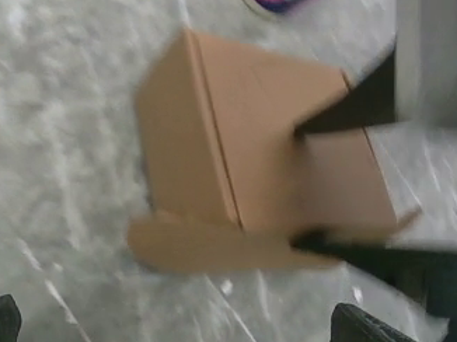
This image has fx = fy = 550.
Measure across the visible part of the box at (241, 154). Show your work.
Actual size: about 12.5 cm
Edge pixels: (143, 149), (376, 161)
Size in the image = sqrt((376 - 143)^2 + (161 - 149)^2) = 233 px
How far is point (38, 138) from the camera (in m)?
0.268
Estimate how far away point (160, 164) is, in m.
0.279
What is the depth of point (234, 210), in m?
0.231
